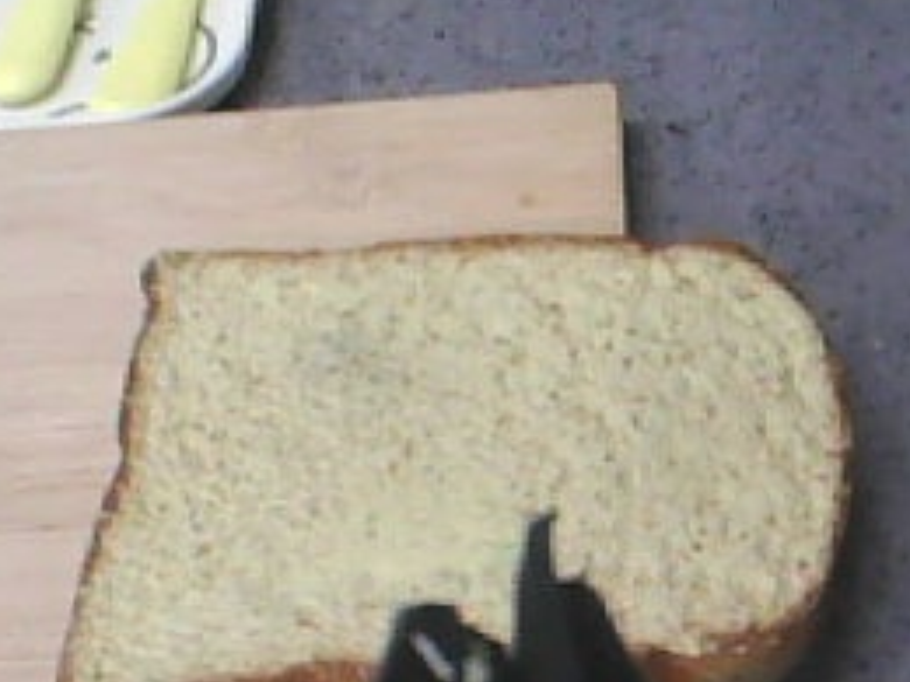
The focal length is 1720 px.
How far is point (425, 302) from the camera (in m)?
0.355
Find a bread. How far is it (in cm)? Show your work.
Position in the image: (355, 421)
Endpoints: (100, 515), (845, 482)
Size in pixels = sqrt((845 - 100)^2 + (515 - 482)^2) = 746 px
True size ≈ 13.8 cm
Depth = focal length * true size / size in pixels = 1720 * 13.8 / 746 = 31.8 cm
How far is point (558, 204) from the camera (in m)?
0.397
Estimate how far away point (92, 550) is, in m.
0.320
